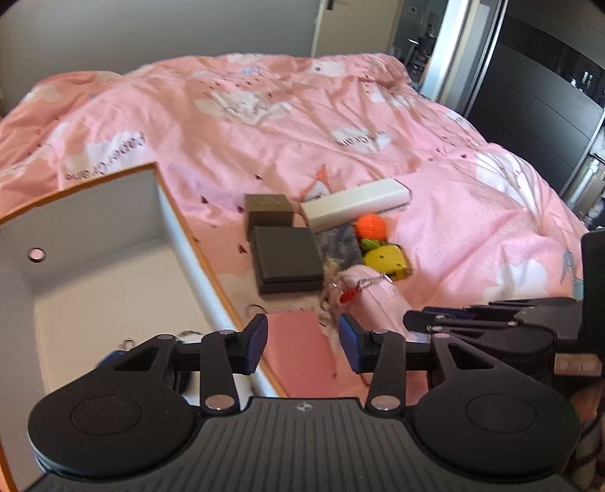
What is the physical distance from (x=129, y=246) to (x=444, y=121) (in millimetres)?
921

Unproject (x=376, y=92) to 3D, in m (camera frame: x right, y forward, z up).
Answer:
(0.242, 0.796, 0.527)

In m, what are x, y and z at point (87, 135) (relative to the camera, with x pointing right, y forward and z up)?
(-0.412, 0.386, 0.224)

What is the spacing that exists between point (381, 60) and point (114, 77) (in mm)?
1131

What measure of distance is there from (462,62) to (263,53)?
1.474 m

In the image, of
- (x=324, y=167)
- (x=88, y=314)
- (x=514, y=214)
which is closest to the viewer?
(x=88, y=314)

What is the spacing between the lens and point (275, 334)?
0.284 meters

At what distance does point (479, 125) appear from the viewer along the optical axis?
5.275 ft

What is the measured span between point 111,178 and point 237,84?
0.527 m

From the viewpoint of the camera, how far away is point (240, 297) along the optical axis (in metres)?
0.308

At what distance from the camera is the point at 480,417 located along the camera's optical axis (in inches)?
1.77

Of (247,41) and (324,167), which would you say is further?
(247,41)

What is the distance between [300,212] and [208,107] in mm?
358

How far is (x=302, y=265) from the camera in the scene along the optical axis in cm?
31.7

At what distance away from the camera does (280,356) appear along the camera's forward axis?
268 millimetres

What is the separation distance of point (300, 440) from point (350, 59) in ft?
4.206

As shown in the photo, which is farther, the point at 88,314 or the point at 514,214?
the point at 514,214

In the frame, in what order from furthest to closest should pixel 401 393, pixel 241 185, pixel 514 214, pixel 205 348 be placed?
pixel 241 185 → pixel 514 214 → pixel 205 348 → pixel 401 393

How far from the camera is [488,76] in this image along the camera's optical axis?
1.365 metres

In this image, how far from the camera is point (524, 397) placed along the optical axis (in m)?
0.046

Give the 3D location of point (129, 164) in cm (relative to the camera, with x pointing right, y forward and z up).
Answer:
(-29.7, 40.1, 15.2)

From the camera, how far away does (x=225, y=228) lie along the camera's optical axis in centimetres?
37.0

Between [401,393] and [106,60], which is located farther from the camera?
[106,60]
